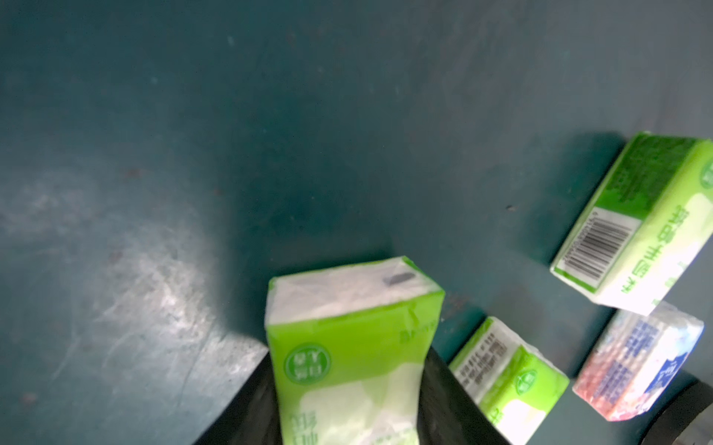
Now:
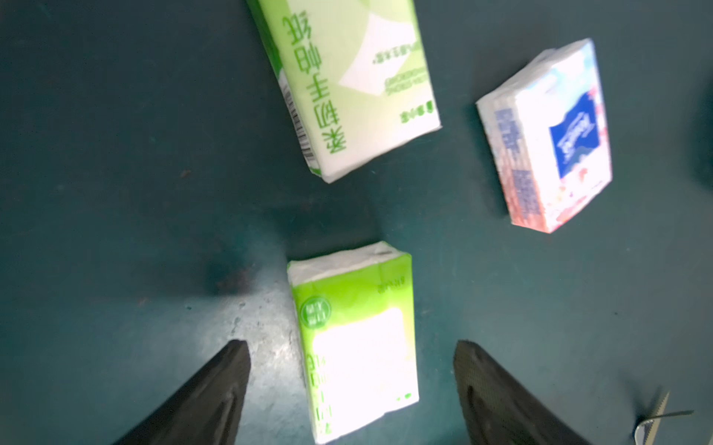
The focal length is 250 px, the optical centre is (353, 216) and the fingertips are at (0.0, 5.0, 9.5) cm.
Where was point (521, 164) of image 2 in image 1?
[629, 364]
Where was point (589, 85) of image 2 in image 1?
[688, 350]
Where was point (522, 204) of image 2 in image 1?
[601, 386]
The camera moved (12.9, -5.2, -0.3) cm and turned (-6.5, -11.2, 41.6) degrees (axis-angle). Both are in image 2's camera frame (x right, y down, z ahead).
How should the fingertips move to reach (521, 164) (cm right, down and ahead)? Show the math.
In image 1: (629, 364)
Lens distortion: small
Corrected for the turn = (629, 364) rotated by (6.5, 11.2, -41.6) degrees = (795, 69)
Parallax in x = 795 − 521 = 274 px
Pixels from centre = 795 − 353 = 442 px
Depth = (focal length × move right − pixels from centre × move ahead) ÷ parallax = (250 × 12.9 − 442 × (-0.3)) ÷ 274 = (3225 − (-132.6)) ÷ 274 = 3357.6 ÷ 274 = 12.3 cm
Right of the camera ≈ 8.4 cm
Down from the camera ≈ -2.4 cm
Offset = (right, down, depth) − fingertips = (8.4, -2.4, 12.3) − (0.0, 5.0, 9.5) = (8.4, -7.4, 2.8) cm
Between the fingers? no
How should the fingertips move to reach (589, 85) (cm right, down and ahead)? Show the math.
In image 1: (688, 350)
Lens distortion: small
Corrected for the turn = (688, 350) rotated by (6.5, 11.2, -41.6) degrees = (877, -11)
Parallax in x = 877 − 589 = 288 px
Pixels from centre = 877 − 353 = 524 px
Depth = (focal length × move right − pixels from centre × move ahead) ÷ parallax = (250 × 12.9 − 524 × (-0.3)) ÷ 288 = (3225 − (-157.2)) ÷ 288 = 3382.2 ÷ 288 = 11.7 cm
Right of the camera ≈ 11.1 cm
Down from the camera ≈ -5.8 cm
Offset = (right, down, depth) − fingertips = (11.1, -5.8, 11.7) − (0.0, 5.0, 9.5) = (11.1, -10.8, 2.2) cm
Between the fingers? no
